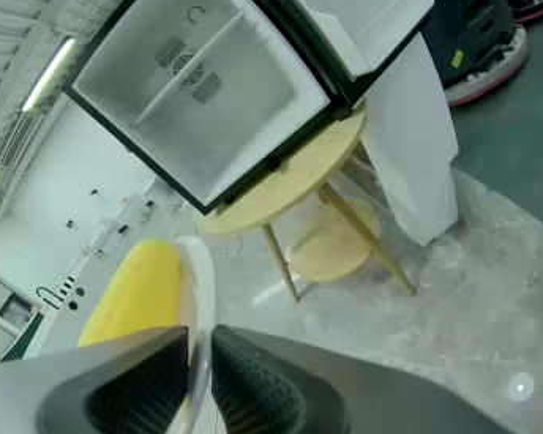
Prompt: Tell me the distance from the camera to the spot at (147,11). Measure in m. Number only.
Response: 0.37

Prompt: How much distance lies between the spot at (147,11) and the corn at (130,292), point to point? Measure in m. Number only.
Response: 0.59

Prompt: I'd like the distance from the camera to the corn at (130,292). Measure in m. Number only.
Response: 0.11

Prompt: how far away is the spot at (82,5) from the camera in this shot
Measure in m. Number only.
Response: 1.74

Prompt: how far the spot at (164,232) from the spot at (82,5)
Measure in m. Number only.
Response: 3.23

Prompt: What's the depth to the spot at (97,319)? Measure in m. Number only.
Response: 0.10

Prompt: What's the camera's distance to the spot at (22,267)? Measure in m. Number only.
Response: 3.30

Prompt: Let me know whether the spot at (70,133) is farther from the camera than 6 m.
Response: No

